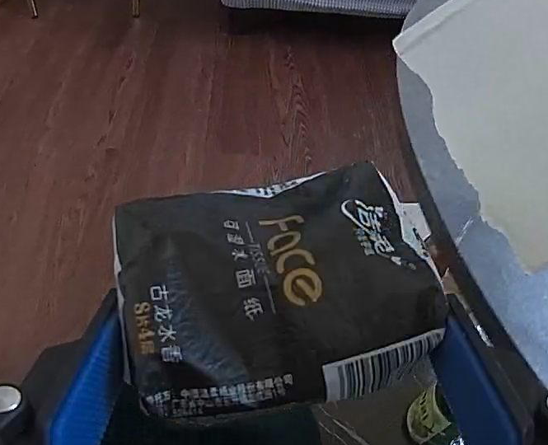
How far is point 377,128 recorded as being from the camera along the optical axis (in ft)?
3.262

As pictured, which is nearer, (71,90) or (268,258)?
(268,258)

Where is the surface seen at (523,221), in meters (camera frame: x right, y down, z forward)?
(0.064, 0.001, 0.120)

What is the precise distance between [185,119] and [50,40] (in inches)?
18.81

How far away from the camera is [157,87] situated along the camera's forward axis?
3.347 ft

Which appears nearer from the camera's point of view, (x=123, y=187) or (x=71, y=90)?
(x=123, y=187)

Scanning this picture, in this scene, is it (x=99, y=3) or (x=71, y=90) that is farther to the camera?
(x=99, y=3)

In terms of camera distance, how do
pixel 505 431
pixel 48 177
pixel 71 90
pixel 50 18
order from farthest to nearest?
1. pixel 50 18
2. pixel 71 90
3. pixel 48 177
4. pixel 505 431

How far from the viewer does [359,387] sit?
0.101m

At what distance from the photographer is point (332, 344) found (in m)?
0.100

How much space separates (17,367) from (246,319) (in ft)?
2.161

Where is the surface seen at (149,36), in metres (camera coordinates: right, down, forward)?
(-0.305, -0.445, 1.144)

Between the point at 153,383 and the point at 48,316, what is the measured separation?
66.8cm

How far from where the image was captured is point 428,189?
182mm

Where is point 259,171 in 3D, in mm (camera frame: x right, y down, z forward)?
(-25, -90, 895)

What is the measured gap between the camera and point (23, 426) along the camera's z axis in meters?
0.074

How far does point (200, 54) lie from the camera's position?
1.108 metres

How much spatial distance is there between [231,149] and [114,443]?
1.893 ft

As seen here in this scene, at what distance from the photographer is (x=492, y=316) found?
15.1 centimetres

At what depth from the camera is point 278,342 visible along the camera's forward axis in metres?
0.101

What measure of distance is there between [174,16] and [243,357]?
1269 mm

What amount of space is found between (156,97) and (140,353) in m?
0.966

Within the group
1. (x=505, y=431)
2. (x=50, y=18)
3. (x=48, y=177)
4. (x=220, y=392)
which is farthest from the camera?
(x=50, y=18)
